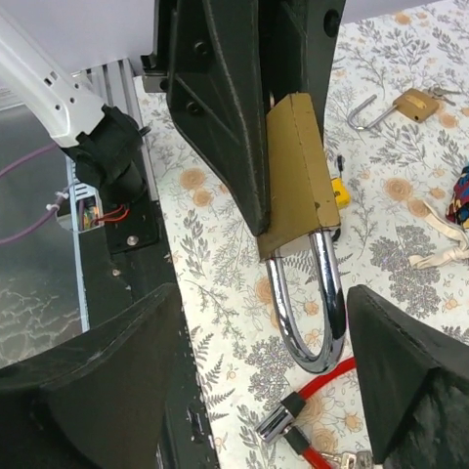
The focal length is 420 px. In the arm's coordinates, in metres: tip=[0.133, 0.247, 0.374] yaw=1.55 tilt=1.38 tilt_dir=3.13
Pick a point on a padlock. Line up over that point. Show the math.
Padlock: at (298, 161)
Spot straight below the gripper: (287, 413)
Gap right in the picture ≈ 0.013 m
Gap up in the picture ≈ 0.038 m
Picture right, in the arm's axes = (cos(yaw), sin(yaw)) = (cos(1.55), sin(1.55)) = (0.021, 1.000)
Picture up, in the arm's axes = (-sin(yaw), cos(yaw)) = (-1.000, 0.021)
Move = gap right · picture right + gap up · picture up = 0.013 · (0.021, 1.000) + 0.038 · (-1.000, 0.021) = (-0.038, 0.014) m
New position = tip + move = (0.133, 0.247) + (-0.038, 0.014) = (0.095, 0.261) m
Distance to move = √((-0.038)² + 0.014²) = 0.040 m
Already lined up (within 0.02 m)? 0.040 ≥ 0.02, so no
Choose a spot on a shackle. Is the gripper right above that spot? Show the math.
Shackle: at (308, 313)
Spot straight below the gripper: (287, 413)
Gap right in the picture ≈ 0.029 m
Gap up in the picture ≈ 0.120 m
Picture right, in the arm's axes = (cos(yaw), sin(yaw)) = (cos(1.55), sin(1.55)) = (0.021, 1.000)
Picture up, in the arm's axes = (-sin(yaw), cos(yaw)) = (-1.000, 0.021)
Move = gap right · picture right + gap up · picture up = 0.029 · (0.021, 1.000) + 0.120 · (-1.000, 0.021) = (-0.119, 0.032) m
New position = tip + move = (0.133, 0.247) + (-0.119, 0.032) = (0.014, 0.279) m
Distance to move = √((-0.119)² + 0.032²) = 0.123 m
Lined up (within 0.02 m)? 0.123 ≥ 0.02, so no
